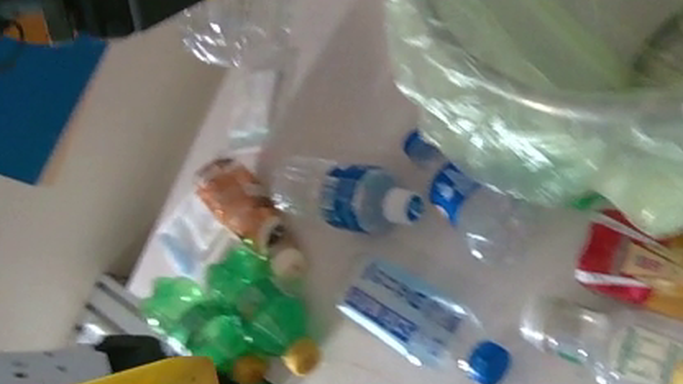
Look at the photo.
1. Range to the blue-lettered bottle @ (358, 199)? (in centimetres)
The blue-lettered bottle @ (358, 199) sits about 56.8 cm away.
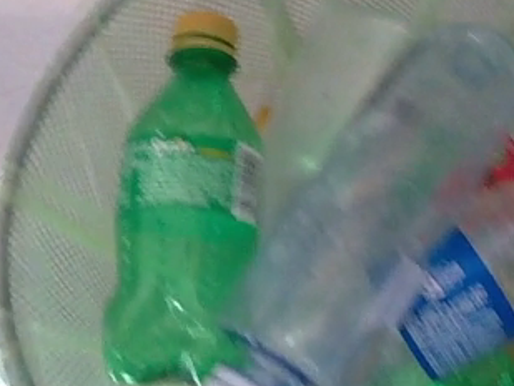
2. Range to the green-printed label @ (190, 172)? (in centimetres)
The green-printed label @ (190, 172) sits about 25.1 cm away.
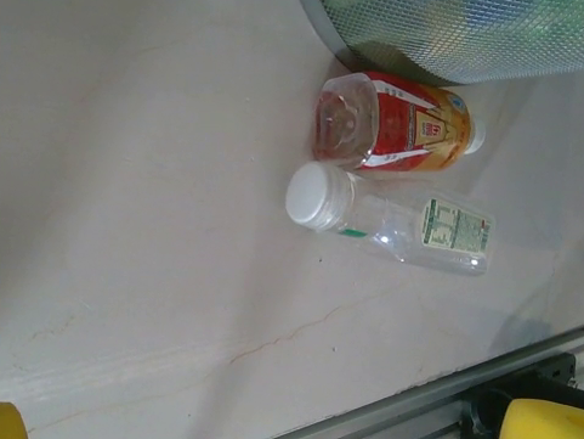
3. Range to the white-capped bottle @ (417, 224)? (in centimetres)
The white-capped bottle @ (417, 224) sits about 30.2 cm away.
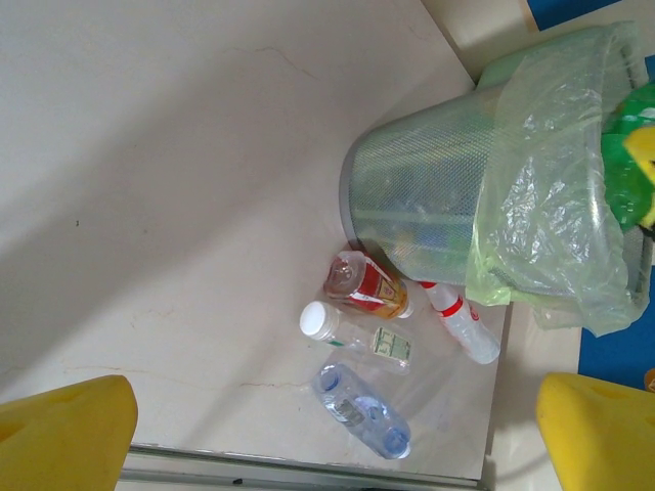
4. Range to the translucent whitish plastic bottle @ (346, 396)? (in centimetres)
The translucent whitish plastic bottle @ (346, 396) sits about 43.3 cm away.
